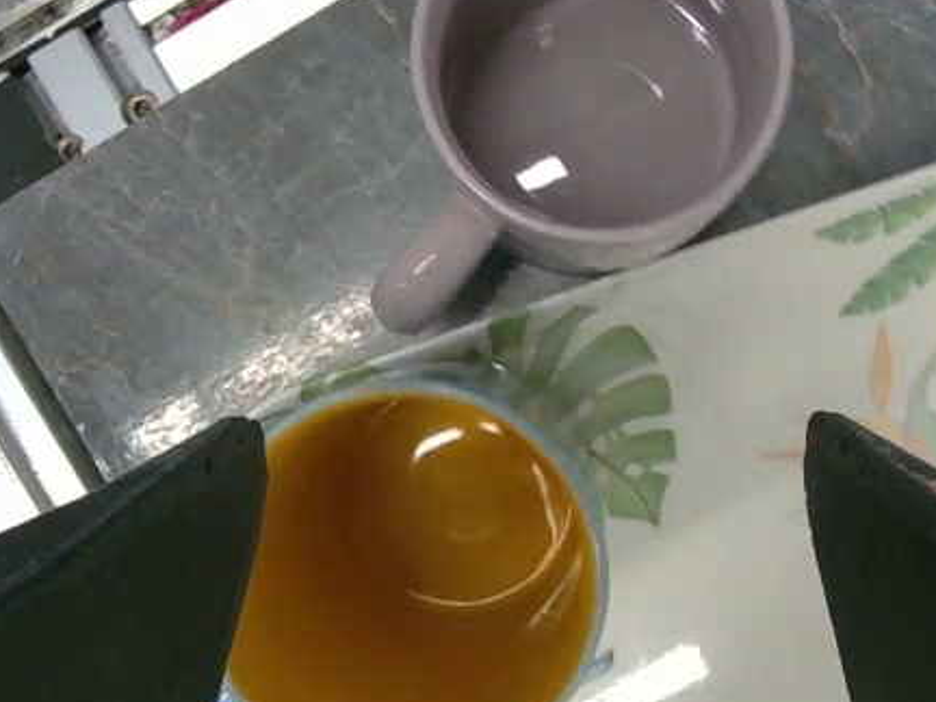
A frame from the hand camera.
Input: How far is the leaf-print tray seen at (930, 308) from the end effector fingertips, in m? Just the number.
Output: 0.201
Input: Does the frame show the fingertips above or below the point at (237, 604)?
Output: above
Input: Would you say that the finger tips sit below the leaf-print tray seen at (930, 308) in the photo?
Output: yes
